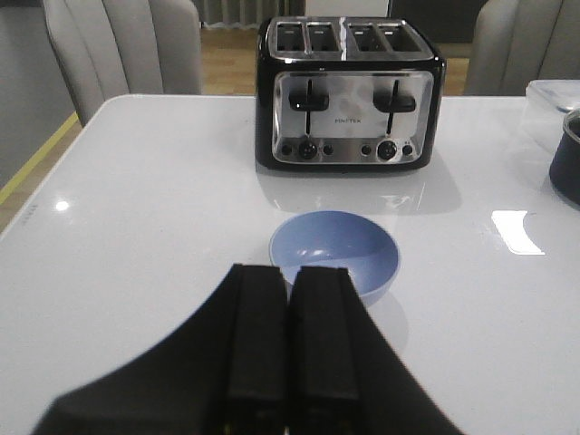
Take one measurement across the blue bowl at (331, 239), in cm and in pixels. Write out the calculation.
Actual size ≈ 13.2 cm
Edges: (273, 236), (396, 269)
Size in the image = sqrt((396 - 273)^2 + (269 - 236)^2) = 127 px
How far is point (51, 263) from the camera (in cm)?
51.3
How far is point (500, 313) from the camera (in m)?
0.463
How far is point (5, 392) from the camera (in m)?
0.384
